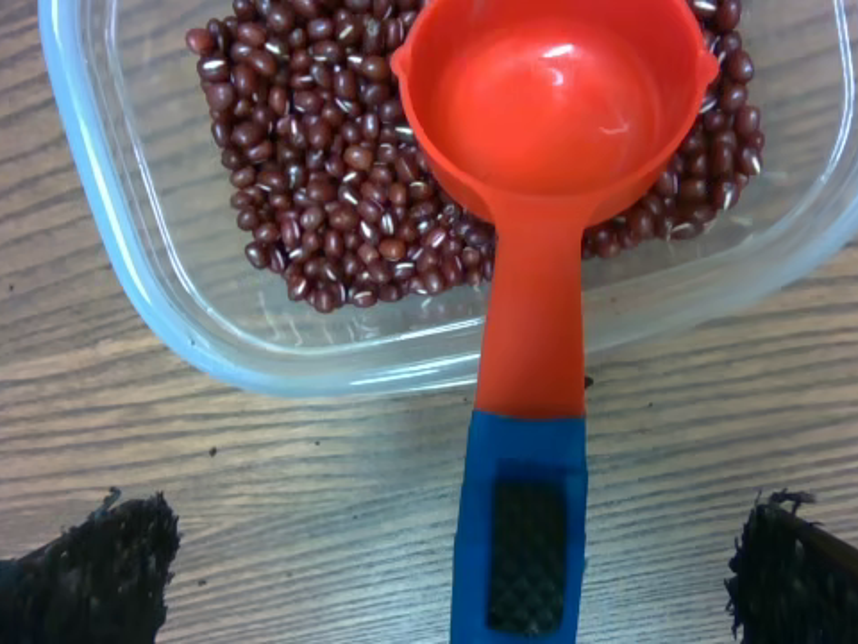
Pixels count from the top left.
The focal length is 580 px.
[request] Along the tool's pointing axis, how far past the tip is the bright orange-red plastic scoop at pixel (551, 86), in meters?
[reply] 0.081 meters
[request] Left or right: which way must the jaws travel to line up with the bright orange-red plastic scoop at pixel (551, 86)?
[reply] right
